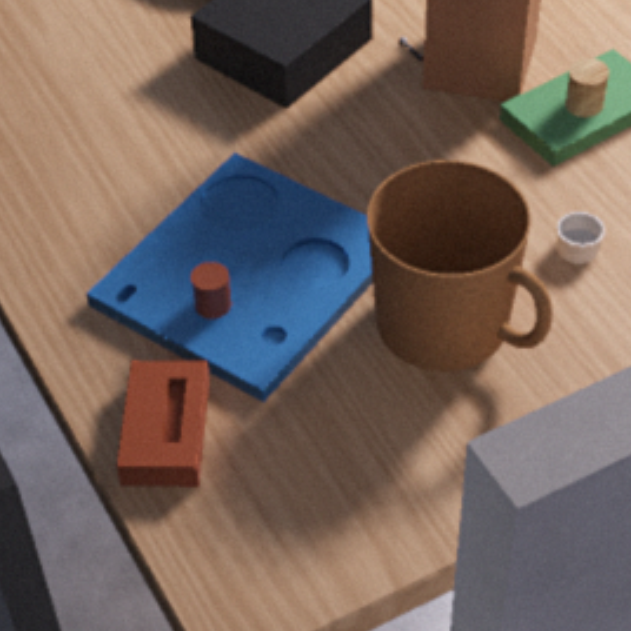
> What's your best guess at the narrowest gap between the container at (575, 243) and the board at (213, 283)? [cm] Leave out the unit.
10.0
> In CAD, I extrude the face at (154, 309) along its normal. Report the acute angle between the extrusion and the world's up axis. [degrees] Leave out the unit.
0
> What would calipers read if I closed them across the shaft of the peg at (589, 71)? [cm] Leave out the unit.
2.7
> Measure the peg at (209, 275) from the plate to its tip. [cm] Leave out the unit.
2.8
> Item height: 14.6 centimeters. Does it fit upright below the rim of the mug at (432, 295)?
Nope.
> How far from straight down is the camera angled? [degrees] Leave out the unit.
41
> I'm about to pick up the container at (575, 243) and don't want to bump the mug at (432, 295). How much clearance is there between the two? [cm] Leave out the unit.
5.3
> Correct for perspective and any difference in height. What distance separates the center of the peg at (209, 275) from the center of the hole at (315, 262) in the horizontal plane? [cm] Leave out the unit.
7.5
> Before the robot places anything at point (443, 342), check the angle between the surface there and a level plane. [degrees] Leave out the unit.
86
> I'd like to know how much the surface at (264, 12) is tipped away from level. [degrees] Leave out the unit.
0
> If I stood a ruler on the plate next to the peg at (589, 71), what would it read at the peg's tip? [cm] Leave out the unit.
3.0
